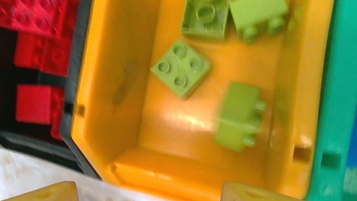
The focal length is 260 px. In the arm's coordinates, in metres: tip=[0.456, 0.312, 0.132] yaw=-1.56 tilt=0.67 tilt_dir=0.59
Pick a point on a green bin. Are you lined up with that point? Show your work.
Green bin: at (330, 101)
Spot straight below the gripper: (206, 155)
Error right in the image ≈ 0.065 m
Error up in the image ≈ 0.034 m
Image right, in the arm's axes = (cos(yaw), sin(yaw)) = (cos(-1.56), sin(-1.56)) = (0.011, -1.000)
Image up, in the arm's axes = (-sin(yaw), cos(yaw)) = (1.000, 0.011)
Move = error right * image right + error up * image up = 0.065 * (0.011, -1.000) + 0.034 * (1.000, 0.011) = (0.035, -0.065) m
Target = tip + move = (0.456, 0.312) + (0.035, -0.065) = (0.491, 0.247) m
Length of the move = sqrt(0.035^2 + (-0.065)^2) = 0.074 m
Lined up (within 0.02 m)? 0.074 >= 0.02, so no
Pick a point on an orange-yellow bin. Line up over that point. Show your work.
Orange-yellow bin: at (116, 71)
Spot straight below the gripper: (206, 155)
Error right in the image ≈ -0.047 m
Error up in the image ≈ 0.059 m
Image right, in the arm's axes = (cos(yaw), sin(yaw)) = (cos(-1.56), sin(-1.56)) = (0.011, -1.000)
Image up, in the arm's axes = (-sin(yaw), cos(yaw)) = (1.000, 0.011)
Move = error right * image right + error up * image up = -0.047 * (0.011, -1.000) + 0.059 * (1.000, 0.011) = (0.058, 0.048) m
Target = tip + move = (0.456, 0.312) + (0.058, 0.048) = (0.514, 0.360) m
Length of the move = sqrt(0.058^2 + 0.048^2) = 0.075 m
Already lined up (within 0.02 m)? 0.075 >= 0.02, so no
